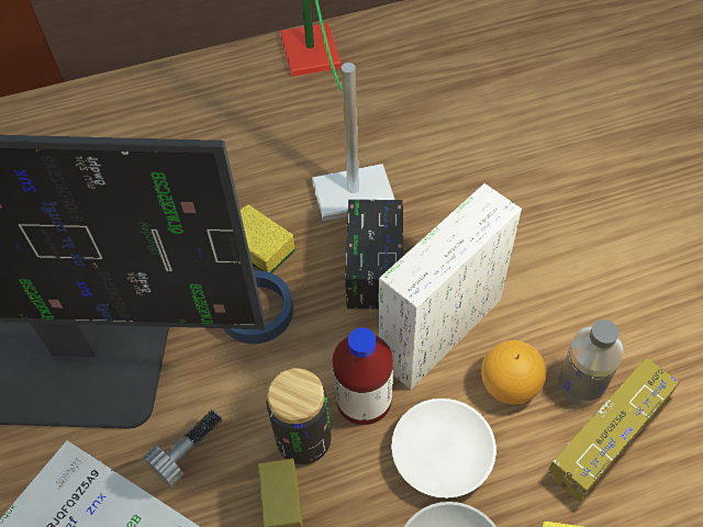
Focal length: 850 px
The distance of the monitor seen at (77, 264) from the jar seen at (299, 415) is about 0.277 m.
The camera's distance to the box seen at (371, 248) comes out to 1.081 m.
The jar seen at (299, 415) has a depth from the camera of 0.893 m.
Of the monitor seen at (77, 264) and point (569, 289), the one sitting further away is point (569, 289).
